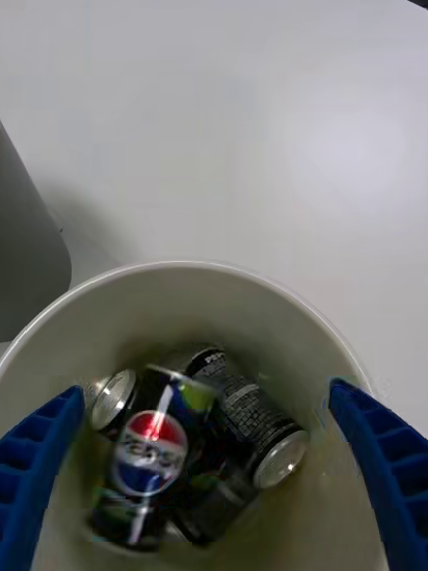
From the camera's viewpoint, the closer of the spot at (241, 129) and the spot at (67, 333) is the spot at (67, 333).
Of the spot at (70, 125) and the spot at (124, 474), the lower depth value goes to the spot at (124, 474).
Looking at the spot at (186, 66) and the spot at (313, 469), what sits nearer the lens is the spot at (313, 469).
